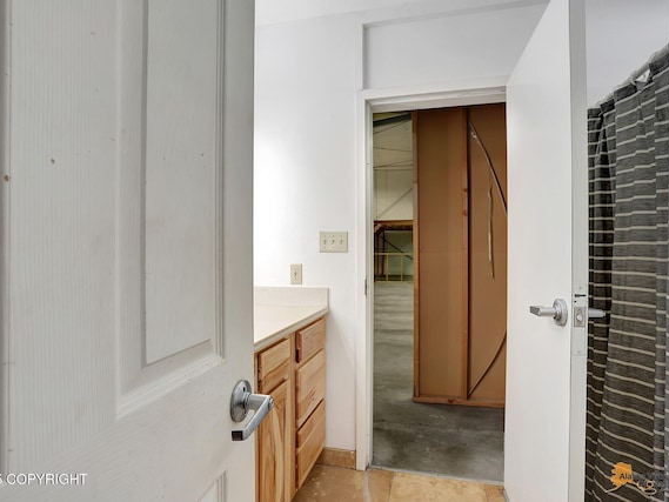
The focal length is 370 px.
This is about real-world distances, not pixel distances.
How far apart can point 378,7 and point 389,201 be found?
20.8ft

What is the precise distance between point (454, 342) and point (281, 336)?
1.82 m

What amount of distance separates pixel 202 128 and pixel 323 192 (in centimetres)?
148

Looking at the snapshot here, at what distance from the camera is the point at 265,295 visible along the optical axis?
2004mm

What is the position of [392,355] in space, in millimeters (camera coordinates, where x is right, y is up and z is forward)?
(648, -1180, 4116)

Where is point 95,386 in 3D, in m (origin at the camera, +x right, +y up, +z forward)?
(-0.22, -0.12, 0.33)

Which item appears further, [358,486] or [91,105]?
[358,486]

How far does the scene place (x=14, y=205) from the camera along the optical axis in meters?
0.27

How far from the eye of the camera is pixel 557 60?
3.53 feet

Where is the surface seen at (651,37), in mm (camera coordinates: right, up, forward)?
(1269, 855, 1460)

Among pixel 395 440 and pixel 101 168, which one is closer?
pixel 101 168

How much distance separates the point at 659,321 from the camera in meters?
1.13

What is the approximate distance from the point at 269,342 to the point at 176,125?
35.7 inches

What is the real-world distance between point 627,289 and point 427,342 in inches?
64.9

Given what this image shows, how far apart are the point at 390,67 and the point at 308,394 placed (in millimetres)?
1689

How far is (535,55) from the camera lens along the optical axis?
126 centimetres

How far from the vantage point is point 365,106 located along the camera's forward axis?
190 centimetres

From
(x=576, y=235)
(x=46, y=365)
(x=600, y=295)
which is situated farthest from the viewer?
(x=600, y=295)

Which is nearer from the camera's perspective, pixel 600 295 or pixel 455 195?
pixel 600 295

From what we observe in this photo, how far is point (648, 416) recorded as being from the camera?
47.2 inches

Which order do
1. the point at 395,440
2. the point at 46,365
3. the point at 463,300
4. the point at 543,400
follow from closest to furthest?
the point at 46,365 < the point at 543,400 < the point at 395,440 < the point at 463,300

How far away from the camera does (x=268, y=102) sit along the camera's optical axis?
6.72 ft

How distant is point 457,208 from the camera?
2751 mm
